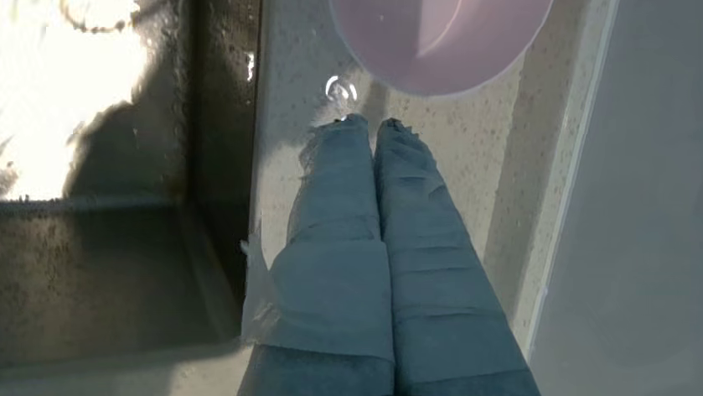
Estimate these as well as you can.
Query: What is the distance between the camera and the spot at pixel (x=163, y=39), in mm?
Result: 442 millimetres
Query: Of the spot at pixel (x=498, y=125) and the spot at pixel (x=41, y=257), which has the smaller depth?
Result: the spot at pixel (x=498, y=125)
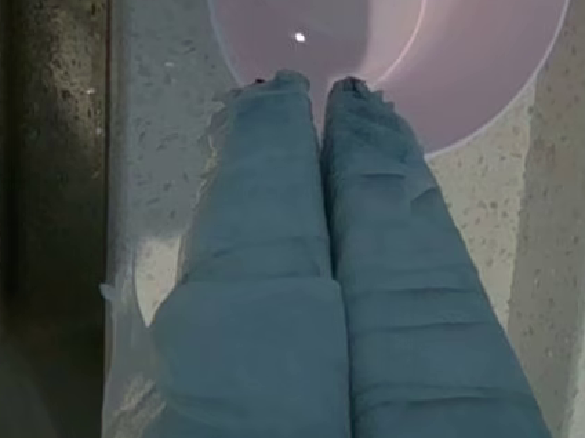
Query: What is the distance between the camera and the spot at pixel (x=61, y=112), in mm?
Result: 357 millimetres
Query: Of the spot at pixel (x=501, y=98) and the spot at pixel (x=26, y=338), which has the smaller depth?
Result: the spot at pixel (x=501, y=98)
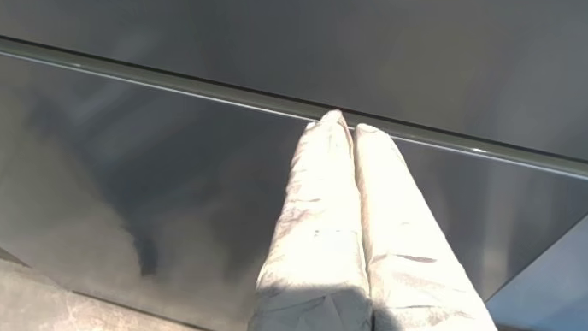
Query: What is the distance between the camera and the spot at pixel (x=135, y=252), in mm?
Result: 569 millimetres
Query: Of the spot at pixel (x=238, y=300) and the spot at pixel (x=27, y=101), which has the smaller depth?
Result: the spot at pixel (x=27, y=101)
